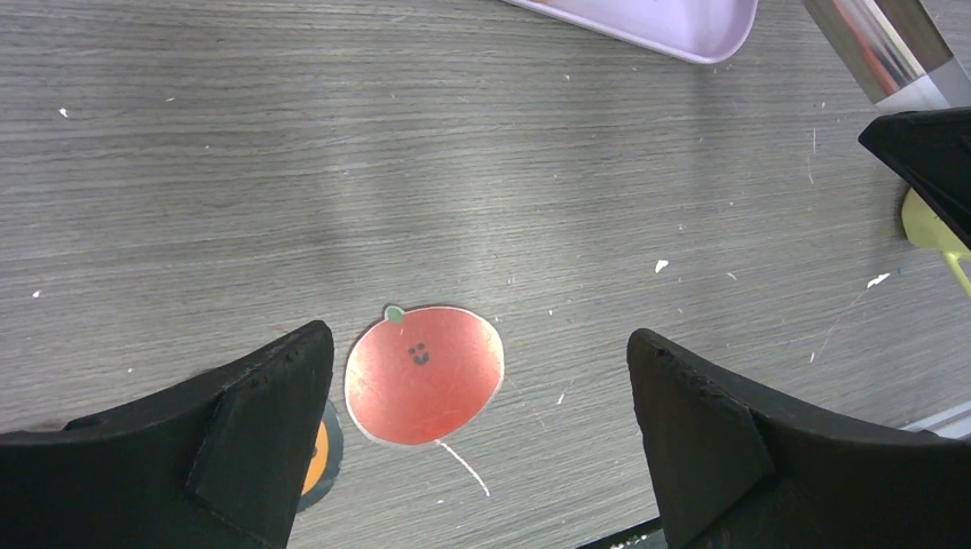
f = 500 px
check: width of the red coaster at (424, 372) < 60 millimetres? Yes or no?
no
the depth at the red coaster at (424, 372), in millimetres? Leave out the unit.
268
